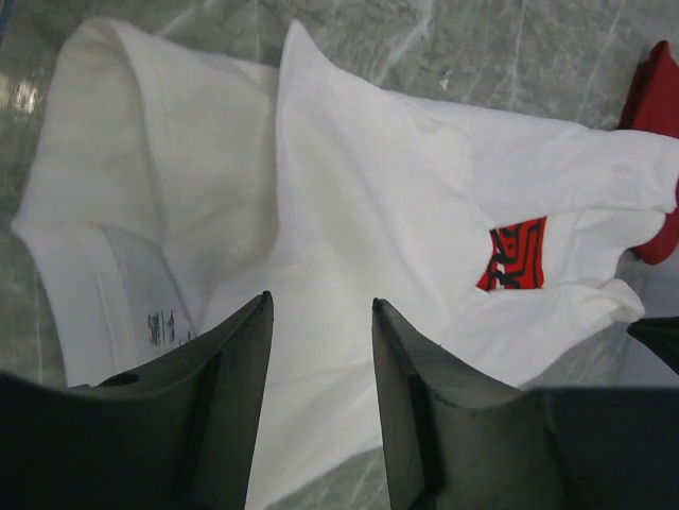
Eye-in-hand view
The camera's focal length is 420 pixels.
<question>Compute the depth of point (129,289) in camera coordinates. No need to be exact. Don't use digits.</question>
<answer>Nineteen centimetres</answer>
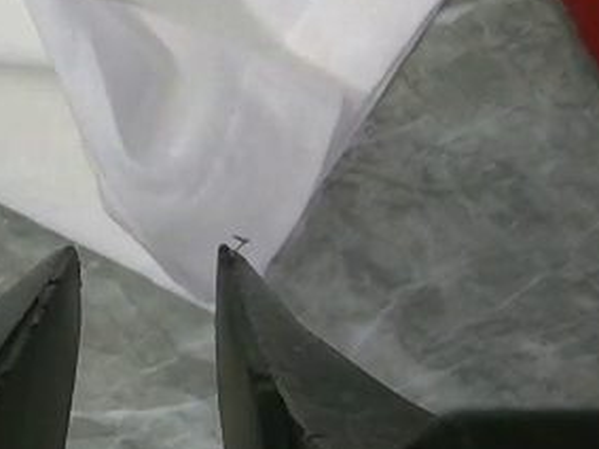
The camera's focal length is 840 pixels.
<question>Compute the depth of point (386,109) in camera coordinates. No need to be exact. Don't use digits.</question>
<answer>Twenty-one centimetres</answer>
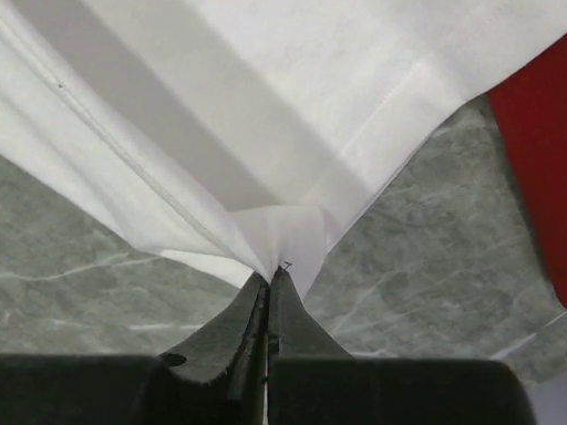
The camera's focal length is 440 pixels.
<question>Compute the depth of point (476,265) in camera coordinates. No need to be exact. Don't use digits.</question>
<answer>Twenty-two centimetres</answer>
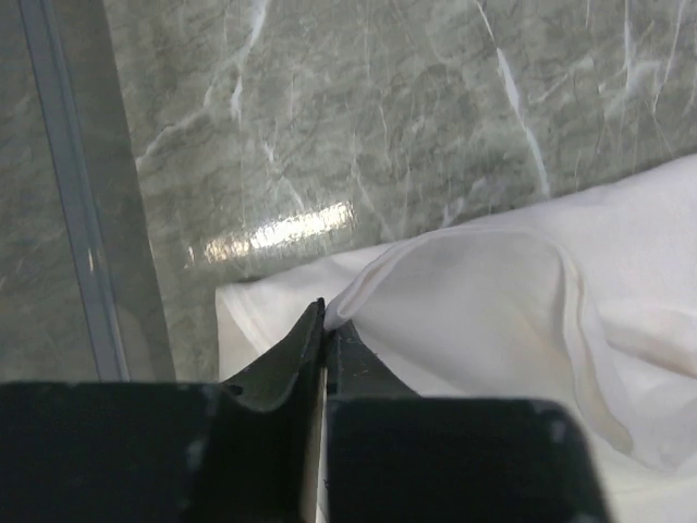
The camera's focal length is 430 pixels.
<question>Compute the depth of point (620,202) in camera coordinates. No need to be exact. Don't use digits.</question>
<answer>Twenty-one centimetres</answer>
